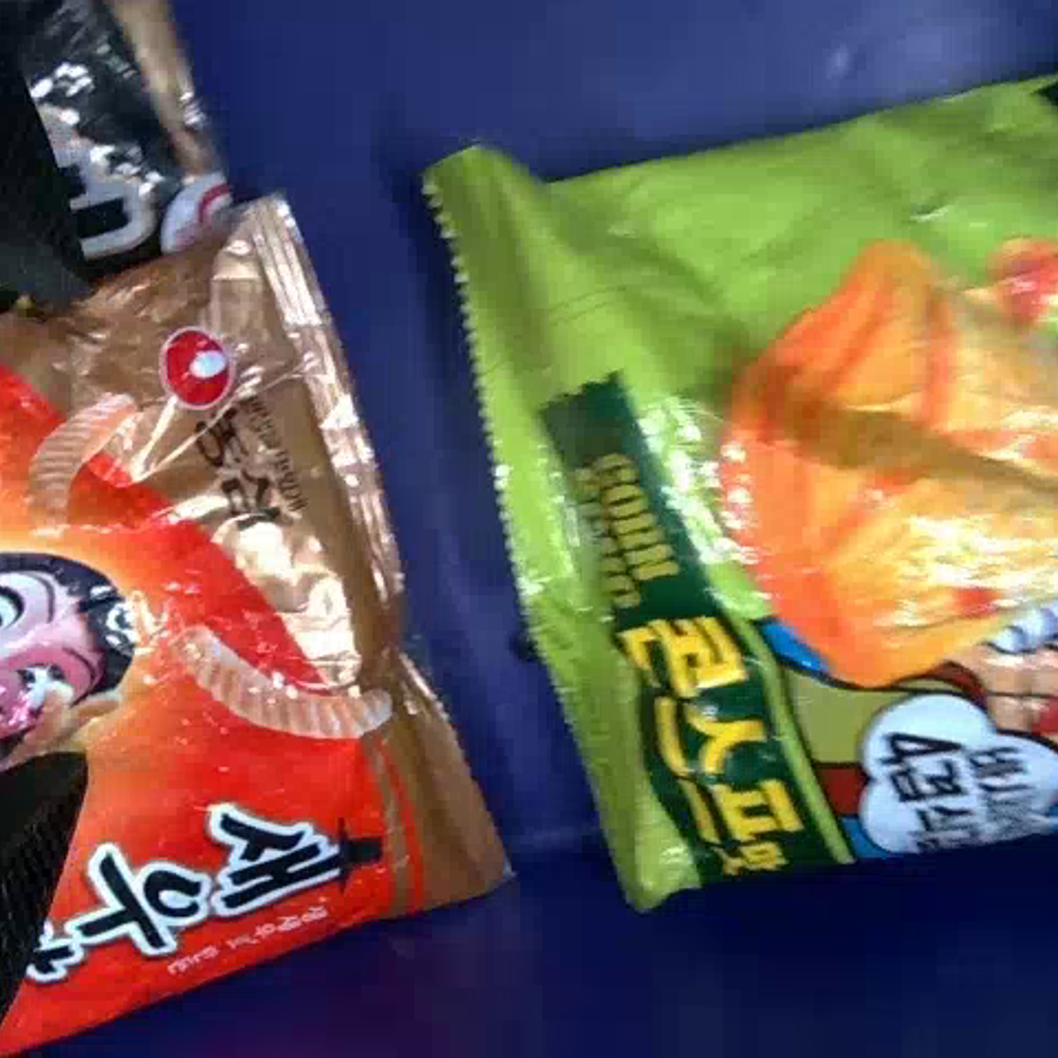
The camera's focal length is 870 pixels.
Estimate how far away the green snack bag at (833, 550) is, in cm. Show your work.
Physical span ≈ 14.3 cm
Opposite edges: (777, 139), (876, 857)
Apparent span = sqrt((876 - 777)^2 + (857 - 139)^2) = 725 px
Depth = focal length * physical span / apparent span = 870 * 14.3 / 725 = 17.2 cm
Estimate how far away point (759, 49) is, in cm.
17.4
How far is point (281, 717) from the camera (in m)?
0.18
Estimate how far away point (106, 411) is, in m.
0.16
